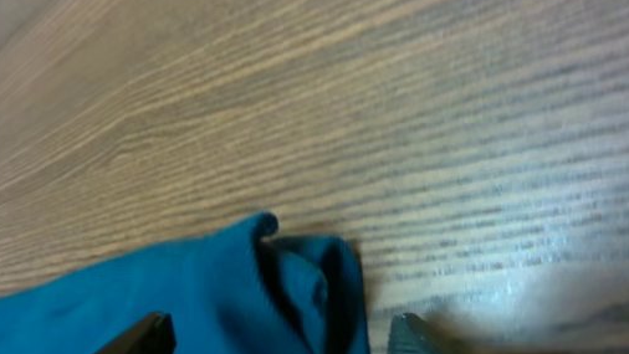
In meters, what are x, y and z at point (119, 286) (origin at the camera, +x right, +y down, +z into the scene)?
(-0.085, 0.048, 0.168)

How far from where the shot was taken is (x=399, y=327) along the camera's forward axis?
0.09 metres

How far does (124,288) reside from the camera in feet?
0.54

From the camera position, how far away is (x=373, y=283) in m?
0.12

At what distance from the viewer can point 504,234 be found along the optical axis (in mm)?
106

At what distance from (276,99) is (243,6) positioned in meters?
0.06

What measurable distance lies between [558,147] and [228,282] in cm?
10.1

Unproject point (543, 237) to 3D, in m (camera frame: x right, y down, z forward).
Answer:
(0.055, 0.015, 0.101)

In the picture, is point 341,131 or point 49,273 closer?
point 341,131

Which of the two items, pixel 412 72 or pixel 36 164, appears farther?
pixel 36 164

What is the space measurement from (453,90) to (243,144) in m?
0.08

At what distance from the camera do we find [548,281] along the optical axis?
98 millimetres

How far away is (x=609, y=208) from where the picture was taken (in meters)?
0.10

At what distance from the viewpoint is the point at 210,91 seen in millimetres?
178

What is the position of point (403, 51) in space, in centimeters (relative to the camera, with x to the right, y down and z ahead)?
(2.8, -4.1, 13.4)

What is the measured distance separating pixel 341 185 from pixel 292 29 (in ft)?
0.23

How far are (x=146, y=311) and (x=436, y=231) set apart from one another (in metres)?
0.12

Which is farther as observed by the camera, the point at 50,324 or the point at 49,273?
the point at 49,273

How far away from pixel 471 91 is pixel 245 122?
84 mm

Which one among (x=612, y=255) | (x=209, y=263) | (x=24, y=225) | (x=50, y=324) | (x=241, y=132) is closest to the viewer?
(x=612, y=255)

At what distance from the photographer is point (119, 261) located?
171 mm

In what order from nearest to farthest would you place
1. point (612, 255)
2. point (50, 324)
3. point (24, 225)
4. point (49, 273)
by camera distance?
point (612, 255), point (50, 324), point (49, 273), point (24, 225)

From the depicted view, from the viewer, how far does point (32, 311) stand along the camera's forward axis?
0.20 metres
